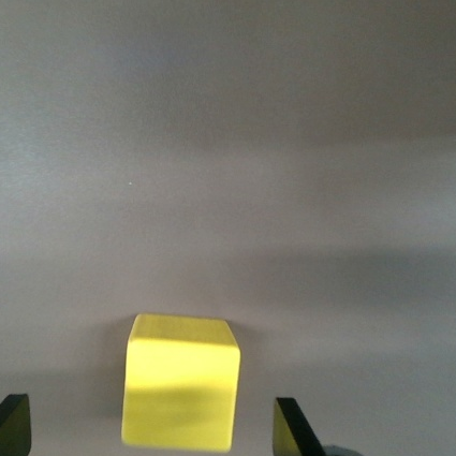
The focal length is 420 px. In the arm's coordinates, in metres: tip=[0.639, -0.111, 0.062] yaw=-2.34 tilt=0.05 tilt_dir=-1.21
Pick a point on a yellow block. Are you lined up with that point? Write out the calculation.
Yellow block: pixel (180, 381)
Spot straight below the gripper: (157, 390)
Error right in the picture: about 0.011 m
Error up in the picture: about 0.003 m
Picture right, in the arm's axes = (cos(yaw), sin(yaw)) = (cos(-2.34), sin(-2.34)) = (-0.696, -0.718)
Picture up, in the arm's axes = (-sin(yaw), cos(yaw)) = (0.718, -0.696)
Move = error right * picture right + error up * picture up = 0.011 * (-0.696, -0.718) + 0.003 * (0.718, -0.696) = (-0.006, -0.010) m
New position = tip + move = (0.639, -0.111) + (-0.006, -0.010) = (0.633, -0.121) m
Distance to move = sqrt((-0.006)^2 + (-0.010)^2) = 0.012 m
Lined up (within 0.02 m)? 0.012 < 0.02, so yes
